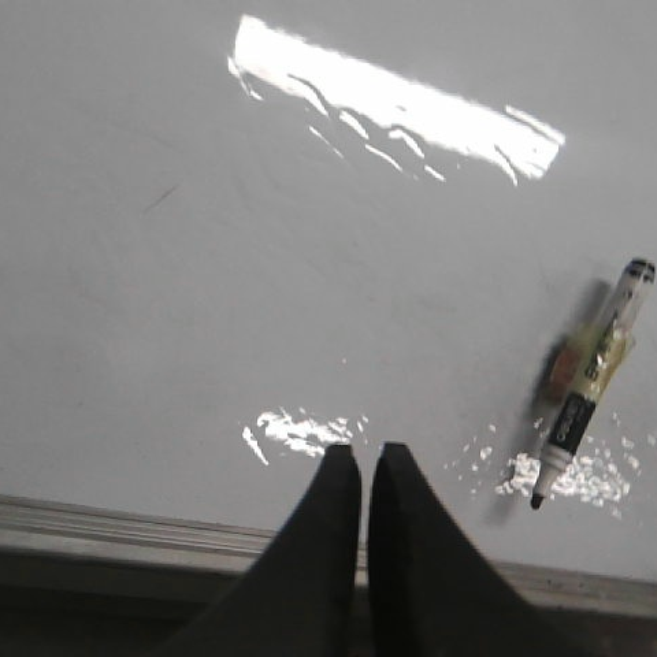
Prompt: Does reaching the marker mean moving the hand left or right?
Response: Right.

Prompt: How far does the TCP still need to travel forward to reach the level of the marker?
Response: 19.4 cm.

